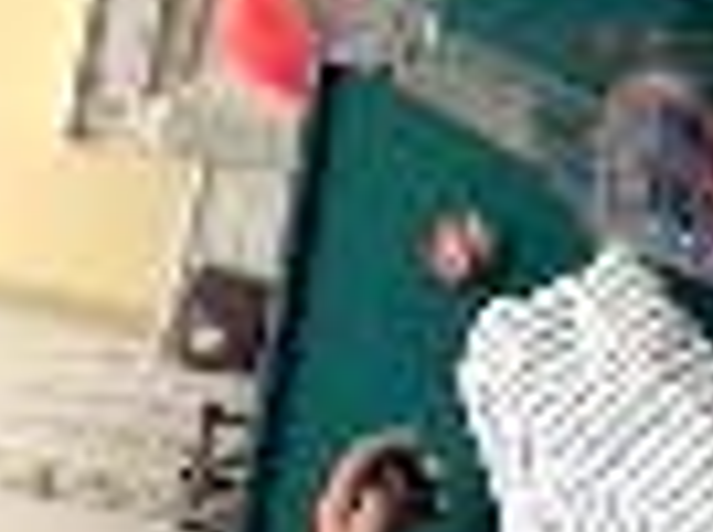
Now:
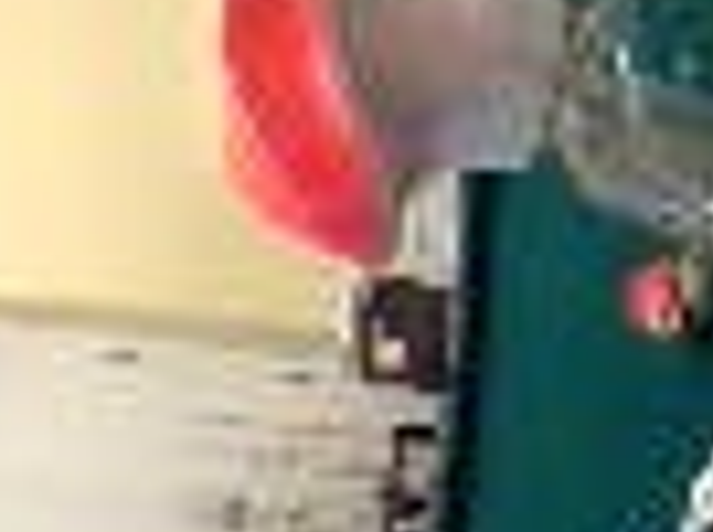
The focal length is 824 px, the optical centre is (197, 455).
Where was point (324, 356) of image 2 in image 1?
[142, 336]
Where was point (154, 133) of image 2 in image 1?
[2, 101]
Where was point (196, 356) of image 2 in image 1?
[18, 326]
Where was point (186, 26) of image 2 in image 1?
[48, 0]
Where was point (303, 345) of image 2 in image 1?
[123, 324]
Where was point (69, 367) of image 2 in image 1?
out of view
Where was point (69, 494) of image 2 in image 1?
out of view
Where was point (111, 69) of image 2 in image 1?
out of view
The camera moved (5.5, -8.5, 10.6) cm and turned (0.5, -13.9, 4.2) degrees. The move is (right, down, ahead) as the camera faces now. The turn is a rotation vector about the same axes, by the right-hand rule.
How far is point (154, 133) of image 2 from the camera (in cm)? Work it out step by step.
Match in image 1: (2, 101)
Lens distortion: too large to triangulate
Estimated depth ≈ 294.7 cm
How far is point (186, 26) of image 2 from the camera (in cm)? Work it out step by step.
Match in image 1: (48, 0)
Lens distortion: too large to triangulate
Estimated depth ≈ 273.2 cm
